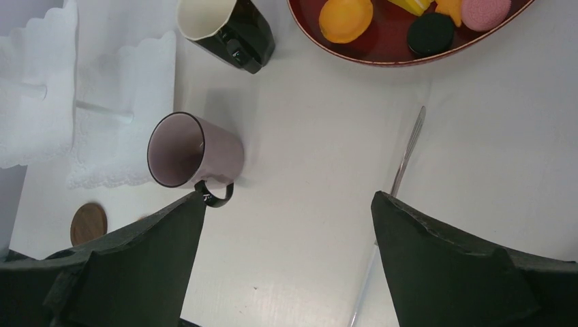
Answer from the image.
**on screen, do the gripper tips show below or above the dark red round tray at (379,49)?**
In the photo, the gripper tips are below the dark red round tray at (379,49).

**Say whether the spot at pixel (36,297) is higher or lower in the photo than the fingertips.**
In the photo, the spot at pixel (36,297) appears lower than the fingertips.

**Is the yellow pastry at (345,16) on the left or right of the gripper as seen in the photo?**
Going by the photo, right.

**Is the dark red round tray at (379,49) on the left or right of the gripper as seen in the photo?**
Going by the photo, right.

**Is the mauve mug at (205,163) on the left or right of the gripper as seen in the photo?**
Going by the photo, left.

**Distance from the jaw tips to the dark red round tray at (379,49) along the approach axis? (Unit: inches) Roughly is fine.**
About 9in.

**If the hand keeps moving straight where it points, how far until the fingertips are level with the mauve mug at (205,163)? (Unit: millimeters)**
About 125mm.

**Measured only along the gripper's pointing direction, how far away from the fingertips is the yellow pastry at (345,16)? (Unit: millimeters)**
It's 260mm.

